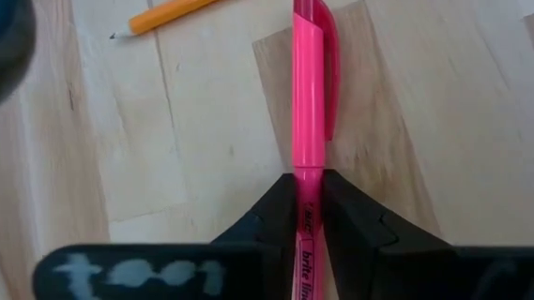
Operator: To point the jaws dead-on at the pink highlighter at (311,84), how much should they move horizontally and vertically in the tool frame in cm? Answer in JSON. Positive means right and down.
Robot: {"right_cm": -0.2, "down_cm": -3.8}
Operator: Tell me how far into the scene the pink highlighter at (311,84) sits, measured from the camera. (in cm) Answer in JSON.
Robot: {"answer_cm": 9.4}
